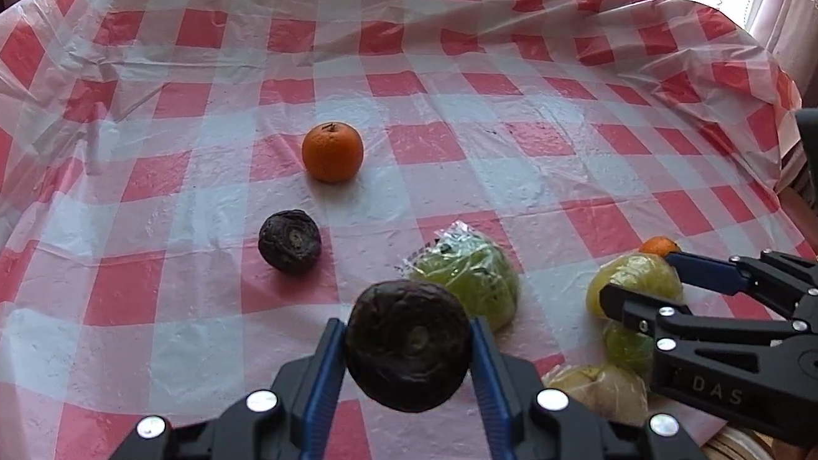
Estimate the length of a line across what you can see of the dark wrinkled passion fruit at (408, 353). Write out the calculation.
True size ~ 4.1 cm
Edges: (408, 278), (408, 413)
Size in the image = 413 - 278 = 135 px
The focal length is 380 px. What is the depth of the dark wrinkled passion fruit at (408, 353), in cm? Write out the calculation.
Depth = focal length * true size / size in the image = 380 * 4.1 / 135 = 11.5 cm
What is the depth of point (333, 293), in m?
0.210
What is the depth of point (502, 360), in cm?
9.3
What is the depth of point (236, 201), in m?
0.250
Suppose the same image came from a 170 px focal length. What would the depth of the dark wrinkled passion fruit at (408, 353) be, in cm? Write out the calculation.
Depth = focal length * true size / size in the image = 170 * 4.1 / 135 = 5.2 cm
